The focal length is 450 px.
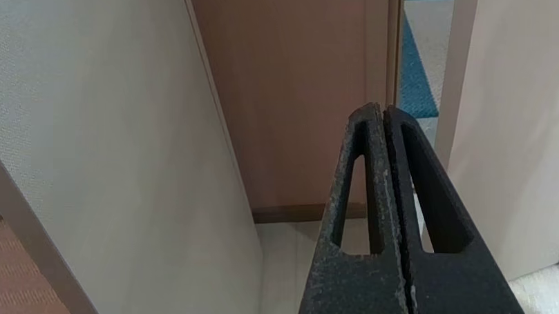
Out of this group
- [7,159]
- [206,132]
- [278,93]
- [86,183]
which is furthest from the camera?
[278,93]

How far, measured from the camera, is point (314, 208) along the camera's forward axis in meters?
1.04

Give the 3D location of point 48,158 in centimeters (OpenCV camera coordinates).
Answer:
(-14.7, 0.0, 30.9)

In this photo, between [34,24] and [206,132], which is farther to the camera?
[206,132]

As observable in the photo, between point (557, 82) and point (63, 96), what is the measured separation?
19.59 inches

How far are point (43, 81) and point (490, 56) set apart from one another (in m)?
0.40

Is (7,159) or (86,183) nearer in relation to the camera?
(7,159)

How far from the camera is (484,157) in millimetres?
547

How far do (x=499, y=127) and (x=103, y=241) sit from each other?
439 mm

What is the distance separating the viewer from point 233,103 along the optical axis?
845mm

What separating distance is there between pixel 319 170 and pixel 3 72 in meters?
0.75

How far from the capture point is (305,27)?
2.465 ft

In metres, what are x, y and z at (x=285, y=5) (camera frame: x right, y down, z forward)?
(0.011, -0.249, 0.726)

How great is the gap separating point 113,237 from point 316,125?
56.7 cm

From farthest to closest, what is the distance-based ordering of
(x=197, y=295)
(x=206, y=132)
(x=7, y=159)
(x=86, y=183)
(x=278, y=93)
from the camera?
(x=278, y=93) > (x=206, y=132) > (x=197, y=295) > (x=86, y=183) > (x=7, y=159)

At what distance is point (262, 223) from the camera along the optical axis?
104.0 centimetres

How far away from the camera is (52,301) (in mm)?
467

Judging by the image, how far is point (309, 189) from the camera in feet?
3.35

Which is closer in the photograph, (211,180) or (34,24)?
(34,24)

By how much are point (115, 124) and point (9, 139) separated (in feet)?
0.40

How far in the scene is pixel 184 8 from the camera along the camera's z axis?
610 mm

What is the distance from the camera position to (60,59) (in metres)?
0.33

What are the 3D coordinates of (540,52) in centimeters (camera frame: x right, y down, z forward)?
(28.3, -11.3, 44.5)
